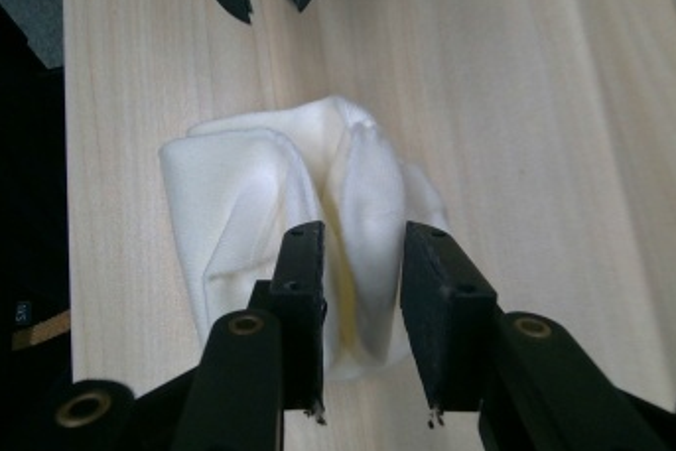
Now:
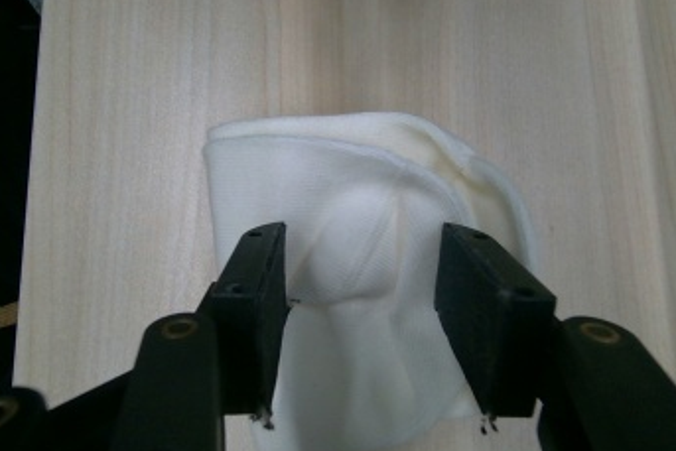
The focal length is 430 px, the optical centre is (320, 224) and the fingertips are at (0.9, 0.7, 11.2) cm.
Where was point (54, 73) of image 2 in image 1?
[79, 96]
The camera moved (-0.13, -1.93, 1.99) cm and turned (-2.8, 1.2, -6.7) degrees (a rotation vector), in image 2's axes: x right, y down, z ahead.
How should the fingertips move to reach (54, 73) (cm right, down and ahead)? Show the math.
Match in image 1: (79, 96)
Lens distortion: small
With the camera's turn undone = (79, 96) rotated by (2.8, -1.2, 6.7) degrees = (81, 42)
Disparity in y = 42 - 73 = -31 px
Pixels from centre = 42 - 224 = -182 px
Depth = (focal length · move down - pixels from centre · move ahead) / disparity = (430 · (-1.93) - (-182) · 1.99) / (-31) = (-829.9 - (-362.18)) / (-31) = -467.72 / (-31) = 15.1 cm
Right of the camera ≈ -9.5 cm
Down from the camera ≈ -5.4 cm
Offset = (right, down, depth) - fingertips = (-9.5, -5.4, 15.1) - (0.9, 0.7, 11.2) = (-10.4, -6.1, 3.9) cm
Would the fingertips close on that exact spot? no
